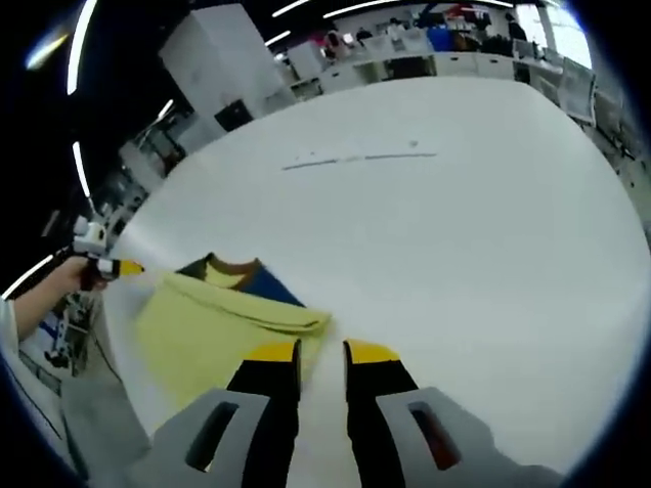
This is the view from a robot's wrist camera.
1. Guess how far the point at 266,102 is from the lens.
240 cm from the camera.
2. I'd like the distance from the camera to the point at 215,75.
About 190 cm from the camera.
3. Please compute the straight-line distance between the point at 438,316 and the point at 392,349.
Estimated: 5 cm.
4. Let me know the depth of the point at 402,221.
Maybe 23 cm.
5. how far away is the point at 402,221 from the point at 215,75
About 312 cm.
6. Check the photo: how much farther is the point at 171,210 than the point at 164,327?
It's 39 cm farther away.
